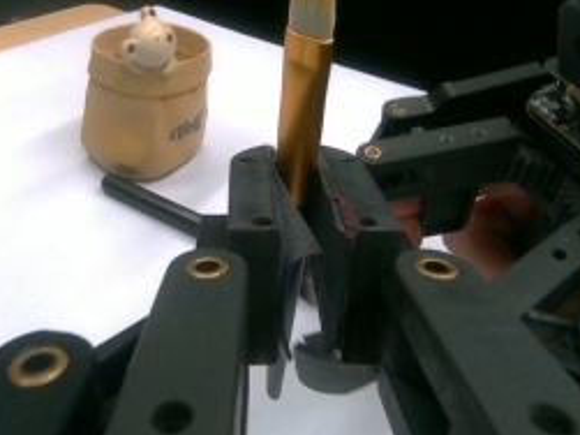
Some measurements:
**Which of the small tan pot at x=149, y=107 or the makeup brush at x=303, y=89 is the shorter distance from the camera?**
The makeup brush.

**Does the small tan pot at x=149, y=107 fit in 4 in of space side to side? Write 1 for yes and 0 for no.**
1

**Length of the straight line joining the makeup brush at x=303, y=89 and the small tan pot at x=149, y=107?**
About 0.207 m apart.

